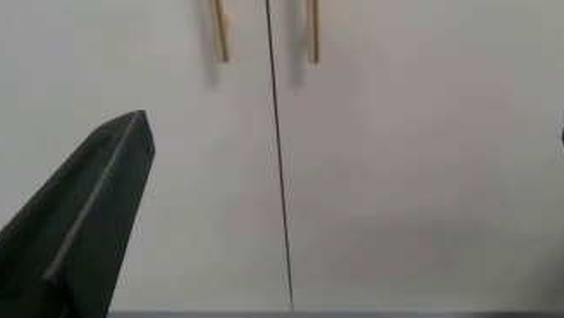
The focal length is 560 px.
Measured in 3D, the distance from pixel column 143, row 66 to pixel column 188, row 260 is 26 cm.
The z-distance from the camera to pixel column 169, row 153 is 56 cm.
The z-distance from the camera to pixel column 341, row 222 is 60 cm.
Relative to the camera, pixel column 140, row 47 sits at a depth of 48 cm.
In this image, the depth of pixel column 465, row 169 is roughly 54 cm.
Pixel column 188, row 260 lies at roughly 67 cm from the camera.
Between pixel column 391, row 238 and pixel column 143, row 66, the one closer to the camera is pixel column 143, row 66.
